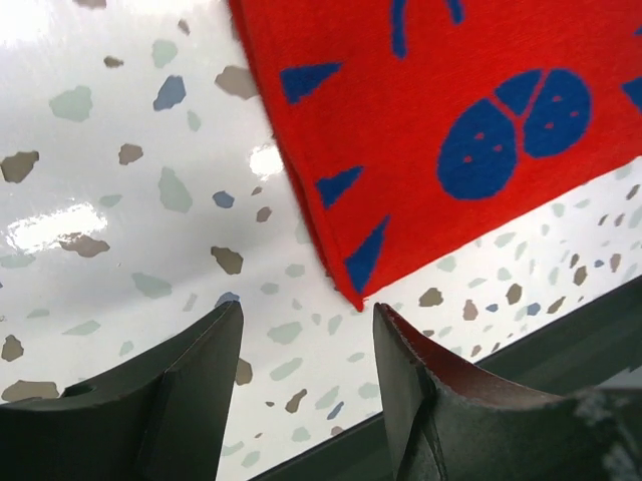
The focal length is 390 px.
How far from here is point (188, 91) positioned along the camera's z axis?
6.18 inches

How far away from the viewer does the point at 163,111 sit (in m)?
0.156

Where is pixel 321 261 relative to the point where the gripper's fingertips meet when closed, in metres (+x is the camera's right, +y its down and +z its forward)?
(0.005, -0.015, 0.065)

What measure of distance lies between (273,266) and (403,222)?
0.074m

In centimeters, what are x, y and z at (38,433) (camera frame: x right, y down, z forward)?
(-3.4, 2.2, 4.6)

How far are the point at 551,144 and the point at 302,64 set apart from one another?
0.537 feet

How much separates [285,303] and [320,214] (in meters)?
0.056

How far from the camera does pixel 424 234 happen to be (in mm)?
223

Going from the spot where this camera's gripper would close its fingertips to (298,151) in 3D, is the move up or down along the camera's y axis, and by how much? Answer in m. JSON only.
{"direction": "up", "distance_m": 0.066}

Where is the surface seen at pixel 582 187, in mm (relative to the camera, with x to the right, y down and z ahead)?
(180, -39, 273)

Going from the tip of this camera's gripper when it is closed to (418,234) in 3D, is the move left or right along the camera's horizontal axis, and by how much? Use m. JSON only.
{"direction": "right", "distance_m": 0.060}

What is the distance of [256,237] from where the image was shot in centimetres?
19.3

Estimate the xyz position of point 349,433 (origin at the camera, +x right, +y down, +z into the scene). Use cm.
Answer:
(1.6, 13.6, 27.9)

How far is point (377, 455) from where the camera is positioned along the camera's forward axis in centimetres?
29.6

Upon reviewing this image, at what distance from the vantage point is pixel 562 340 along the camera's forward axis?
0.338 meters

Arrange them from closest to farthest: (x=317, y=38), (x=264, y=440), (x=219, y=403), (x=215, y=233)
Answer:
(x=219, y=403)
(x=317, y=38)
(x=215, y=233)
(x=264, y=440)

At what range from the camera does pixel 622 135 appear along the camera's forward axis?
25.3cm

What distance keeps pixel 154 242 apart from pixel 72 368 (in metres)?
0.074

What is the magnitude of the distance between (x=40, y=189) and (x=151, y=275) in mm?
55

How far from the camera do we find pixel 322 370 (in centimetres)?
24.5

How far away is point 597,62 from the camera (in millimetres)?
225

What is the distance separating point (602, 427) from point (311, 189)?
162 mm

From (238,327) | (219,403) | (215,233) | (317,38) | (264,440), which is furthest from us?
(264,440)

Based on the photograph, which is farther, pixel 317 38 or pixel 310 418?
pixel 310 418

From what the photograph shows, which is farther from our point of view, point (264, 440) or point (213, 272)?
point (264, 440)

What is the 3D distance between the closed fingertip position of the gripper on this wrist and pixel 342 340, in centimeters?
10.1

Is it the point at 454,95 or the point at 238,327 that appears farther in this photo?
the point at 454,95
